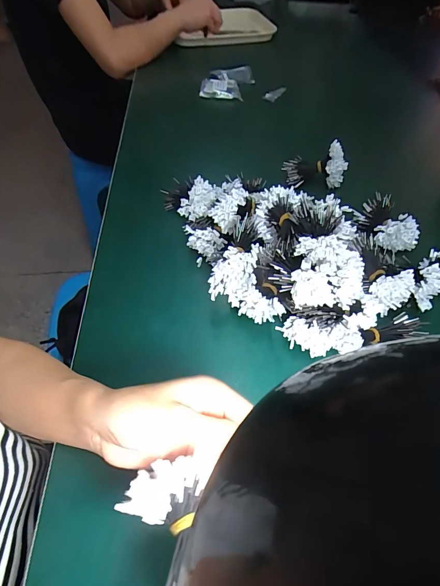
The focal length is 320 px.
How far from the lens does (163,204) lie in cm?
49.4

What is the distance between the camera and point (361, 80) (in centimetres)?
79.7

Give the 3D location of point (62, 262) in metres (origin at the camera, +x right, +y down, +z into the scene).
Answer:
(-0.889, -0.154, 1.915)

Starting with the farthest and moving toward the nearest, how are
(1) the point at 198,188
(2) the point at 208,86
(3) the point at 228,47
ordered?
(3) the point at 228,47 → (2) the point at 208,86 → (1) the point at 198,188

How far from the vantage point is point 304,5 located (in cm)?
127.4

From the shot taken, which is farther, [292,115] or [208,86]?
[292,115]

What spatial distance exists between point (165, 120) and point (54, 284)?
2.986ft

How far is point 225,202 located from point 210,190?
0.052 m

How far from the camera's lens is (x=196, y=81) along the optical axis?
3.083 ft

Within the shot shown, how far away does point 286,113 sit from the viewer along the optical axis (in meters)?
0.963

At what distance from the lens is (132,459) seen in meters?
0.200

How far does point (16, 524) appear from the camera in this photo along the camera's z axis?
26.2 centimetres

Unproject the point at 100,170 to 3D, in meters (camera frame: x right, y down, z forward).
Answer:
(-0.384, -0.387, 1.130)

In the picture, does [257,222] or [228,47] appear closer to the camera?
[257,222]

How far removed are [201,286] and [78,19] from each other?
2.531 ft

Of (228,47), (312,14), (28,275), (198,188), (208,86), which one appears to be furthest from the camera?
(28,275)

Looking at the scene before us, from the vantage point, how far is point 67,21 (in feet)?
2.697

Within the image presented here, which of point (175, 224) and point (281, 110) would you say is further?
point (281, 110)

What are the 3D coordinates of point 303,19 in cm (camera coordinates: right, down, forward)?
(31.5, -99.7, 131.2)

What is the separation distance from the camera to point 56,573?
223 millimetres

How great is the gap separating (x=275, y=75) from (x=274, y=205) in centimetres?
82.4

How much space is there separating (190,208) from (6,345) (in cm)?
26.4

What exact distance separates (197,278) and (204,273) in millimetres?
14
